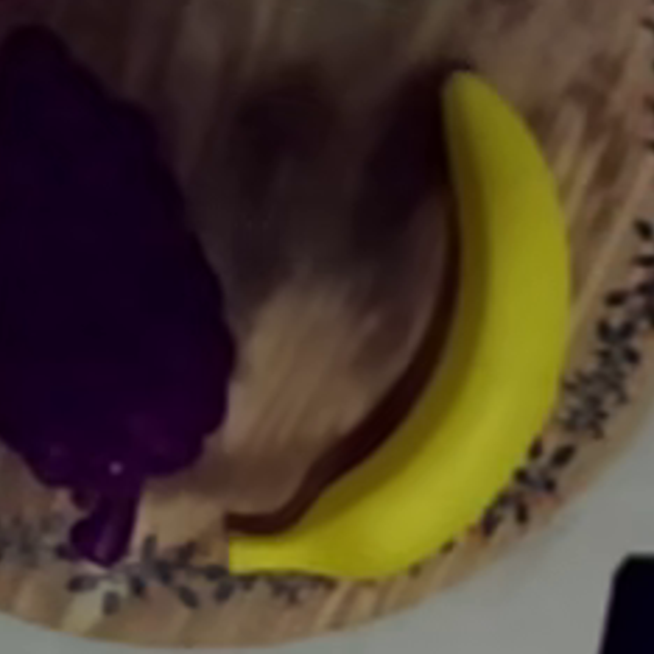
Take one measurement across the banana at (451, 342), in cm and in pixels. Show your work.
Actual size ≈ 12.4 cm
Edges: (342, 576), (541, 154)
Apparent size = √((541 − 342)² + (576 − 154)²) = 467 px
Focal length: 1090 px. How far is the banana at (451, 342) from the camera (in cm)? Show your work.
Distance from the camera = focal length × actual size ÷ apparent size = 1090 × 12.4 ÷ 467 = 28.9 cm
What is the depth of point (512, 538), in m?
0.321
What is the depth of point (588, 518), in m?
0.339
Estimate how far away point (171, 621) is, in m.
0.302
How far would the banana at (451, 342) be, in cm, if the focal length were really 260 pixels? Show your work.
Distance from the camera = focal length × actual size ÷ apparent size = 260 × 12.4 ÷ 467 = 6.9 cm
